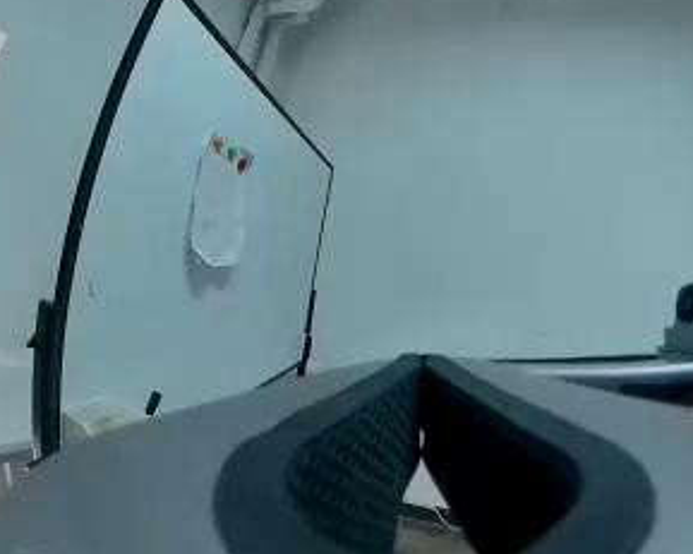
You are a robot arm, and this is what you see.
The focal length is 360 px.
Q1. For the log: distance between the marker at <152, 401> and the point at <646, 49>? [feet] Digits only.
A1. 8.1

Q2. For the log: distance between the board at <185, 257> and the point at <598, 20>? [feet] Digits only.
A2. 7.5

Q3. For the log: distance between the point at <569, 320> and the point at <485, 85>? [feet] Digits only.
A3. 4.2

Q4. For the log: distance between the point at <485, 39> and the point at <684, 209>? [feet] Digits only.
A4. 4.7

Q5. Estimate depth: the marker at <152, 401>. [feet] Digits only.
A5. 2.0

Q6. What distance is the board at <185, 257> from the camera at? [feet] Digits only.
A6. 2.5

